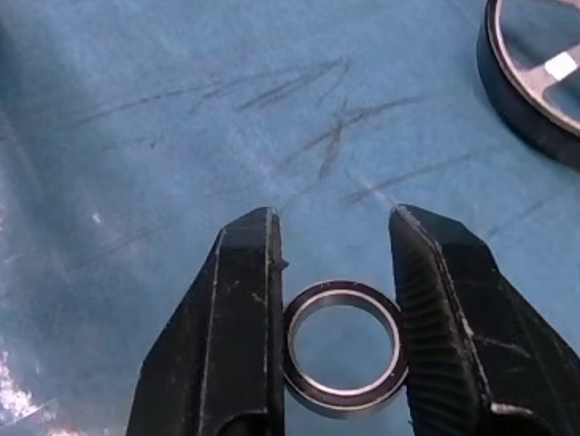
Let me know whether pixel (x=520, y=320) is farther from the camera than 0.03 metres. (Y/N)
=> Y
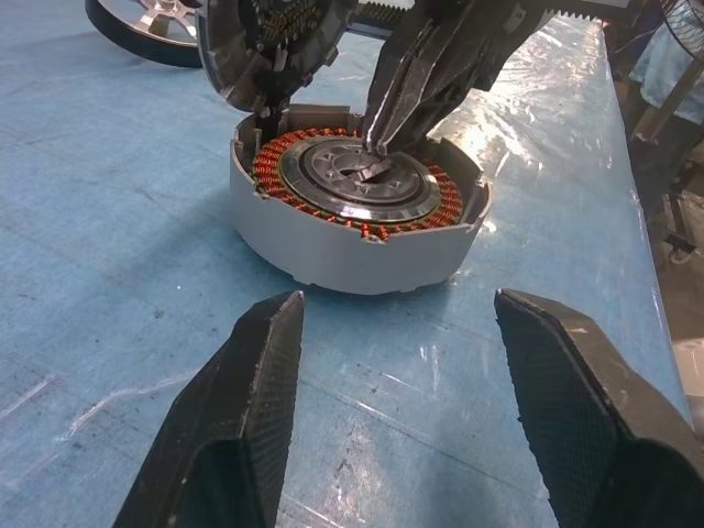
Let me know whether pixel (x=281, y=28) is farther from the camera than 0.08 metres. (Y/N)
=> Y
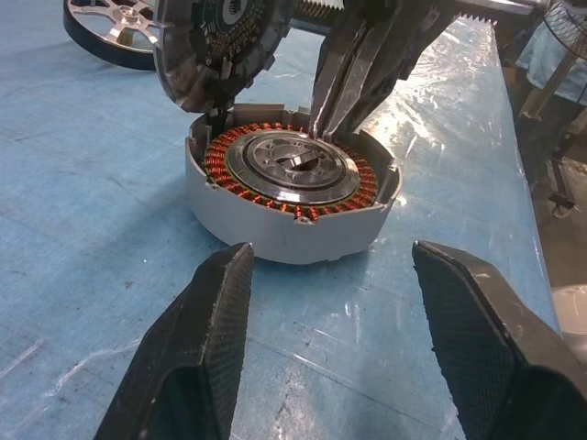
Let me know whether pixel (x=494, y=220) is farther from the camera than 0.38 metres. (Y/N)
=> N
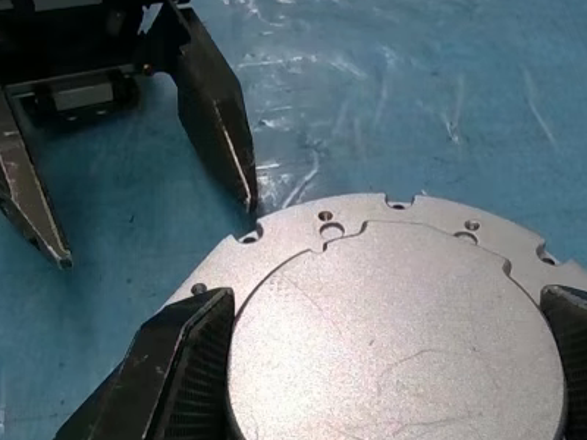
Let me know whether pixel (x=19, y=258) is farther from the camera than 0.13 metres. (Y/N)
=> Y
